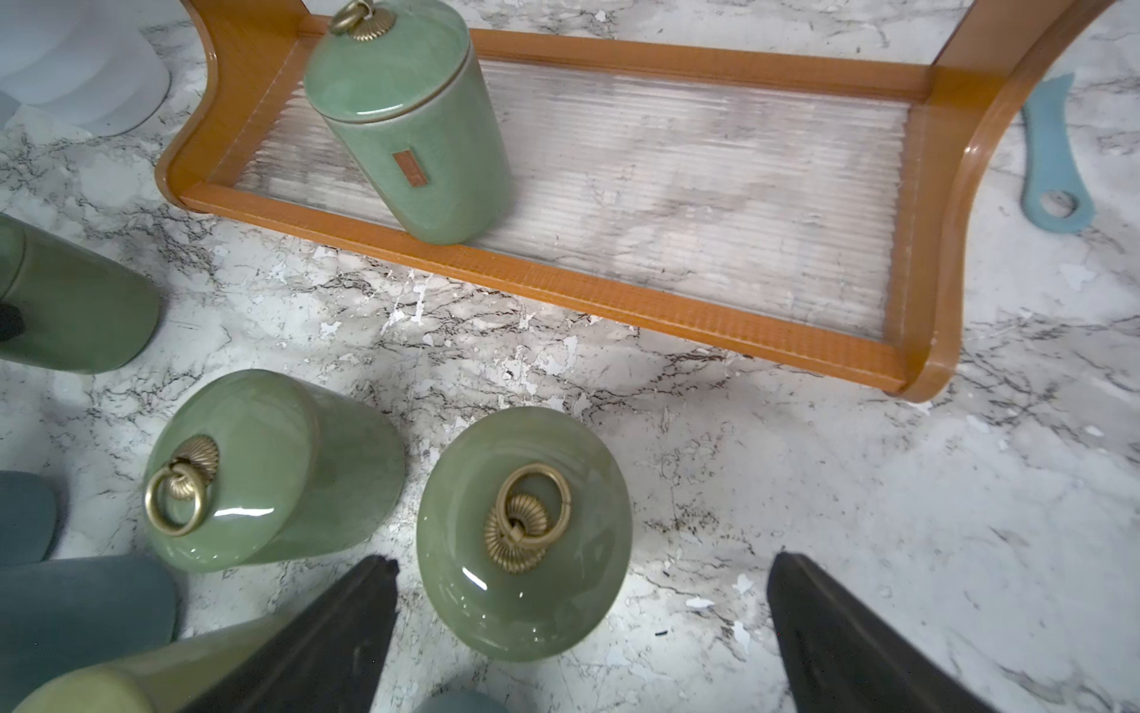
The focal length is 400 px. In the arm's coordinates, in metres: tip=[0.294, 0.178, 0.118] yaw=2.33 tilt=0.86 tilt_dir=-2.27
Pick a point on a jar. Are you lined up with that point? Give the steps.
Jar: pixel (524, 560)
Spot straight below the gripper: (586, 570)
Error right in the image: about -0.018 m
Error up in the image: about 0.003 m
Image right, in the arm's axes = (cos(yaw), sin(yaw)) = (cos(2.33), sin(2.33)) = (-0.688, 0.725)
Image up, in the arm's axes = (-sin(yaw), cos(yaw)) = (-0.725, -0.688)
Move = error right * image right + error up * image up = -0.018 * (-0.688, 0.725) + 0.003 * (-0.725, -0.688) = (0.010, -0.015) m
Goal = tip + move = (0.294, 0.178) + (0.010, -0.015) = (0.304, 0.163) m
Length of the move = sqrt(0.010^2 + (-0.015)^2) = 0.018 m
Lined up (within 0.02 m)? 0.018 < 0.02, so yes
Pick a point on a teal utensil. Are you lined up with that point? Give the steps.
Teal utensil: pixel (1042, 164)
Spot straight below the gripper: (586, 570)
Error right in the image: about 0.254 m
Error up in the image: about 0.191 m
Image right, in the arm's axes = (cos(yaw), sin(yaw)) = (cos(2.33), sin(2.33)) = (-0.688, 0.725)
Image up, in the arm's axes = (-sin(yaw), cos(yaw)) = (-0.725, -0.688)
Move = error right * image right + error up * image up = 0.254 * (-0.688, 0.725) + 0.191 * (-0.725, -0.688) = (-0.313, 0.053) m
Goal = tip + move = (0.294, 0.178) + (-0.313, 0.053) = (-0.019, 0.231) m
Length of the move = sqrt((-0.313)^2 + 0.053^2) = 0.317 m
Lined up (within 0.02 m)? 0.317 >= 0.02, so no
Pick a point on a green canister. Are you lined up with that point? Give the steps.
Green canister: pixel (393, 75)
Spot straight below the gripper: (586, 570)
Error right in the image: about -0.079 m
Error up in the image: about 0.177 m
Image right, in the arm's axes = (cos(yaw), sin(yaw)) = (cos(2.33), sin(2.33)) = (-0.688, 0.725)
Image up, in the arm's axes = (-sin(yaw), cos(yaw)) = (-0.725, -0.688)
Move = error right * image right + error up * image up = -0.079 * (-0.688, 0.725) + 0.177 * (-0.725, -0.688) = (-0.074, -0.179) m
Goal = tip + move = (0.294, 0.178) + (-0.074, -0.179) = (0.220, -0.001) m
Length of the move = sqrt((-0.074)^2 + (-0.179)^2) = 0.194 m
Lined up (within 0.02 m)? 0.194 >= 0.02, so no
